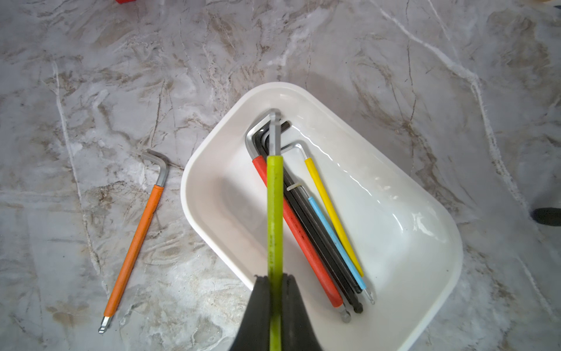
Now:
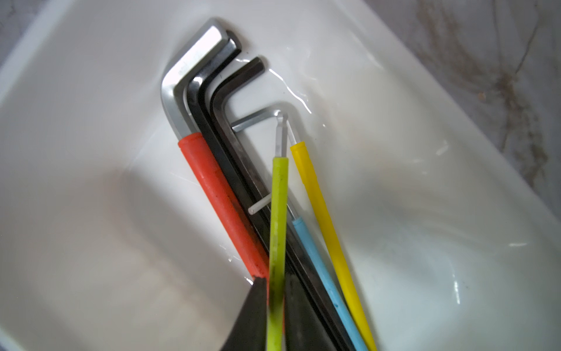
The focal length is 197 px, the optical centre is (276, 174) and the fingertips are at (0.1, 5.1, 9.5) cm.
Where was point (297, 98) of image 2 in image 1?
[306, 138]
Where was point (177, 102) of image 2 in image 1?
[252, 142]
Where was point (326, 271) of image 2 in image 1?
[328, 223]
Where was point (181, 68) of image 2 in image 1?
[256, 128]
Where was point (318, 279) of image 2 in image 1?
[323, 227]
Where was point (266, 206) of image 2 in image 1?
[293, 188]
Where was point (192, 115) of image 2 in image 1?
[258, 147]
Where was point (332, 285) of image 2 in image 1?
[331, 231]
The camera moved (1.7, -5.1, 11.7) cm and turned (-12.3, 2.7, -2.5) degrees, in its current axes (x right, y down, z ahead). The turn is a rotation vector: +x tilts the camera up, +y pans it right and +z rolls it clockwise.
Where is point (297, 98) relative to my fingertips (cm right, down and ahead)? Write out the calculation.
Match in image 1: (306, 138)
Lens distortion: small
With the camera's turn undone = (306, 138) rotated by (12.3, -2.7, 2.5) degrees = (301, 93)
Disparity in y = 93 - 98 = -5 px, too small to triangulate
Estimated depth: about 11.7 cm
Right of the camera: about 1.2 cm
Down from the camera: about -4.2 cm
Offset = (right, down, depth) - fingertips = (1.2, -4.2, 11.7) - (0.1, 5.1, 9.5) = (1.1, -9.3, 2.2) cm
Is that point where the fingertips would close? no
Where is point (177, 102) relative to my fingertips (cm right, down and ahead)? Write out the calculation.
Match in image 1: (252, 142)
Lens distortion: small
With the camera's turn undone = (252, 142) rotated by (12.3, -2.7, 2.5) degrees = (243, 95)
Disparity in x = 243 - 177 = 66 px
Pixels from centre = 243 - 276 = -33 px
Depth = (focal length * move right - pixels from centre * move ahead) / disparity = (197 * 1.7 - (-33) * 11.7) / 66 = (334.9 - (-386.1)) / 66 = 721 / 66 = 10.9 cm
Right of the camera: about -5.5 cm
Down from the camera: about -3.7 cm
Offset = (right, down, depth) - fingertips = (-5.5, -3.7, 10.9) - (0.1, 5.1, 9.5) = (-5.6, -8.8, 1.4) cm
Is that point where the fingertips would close? no
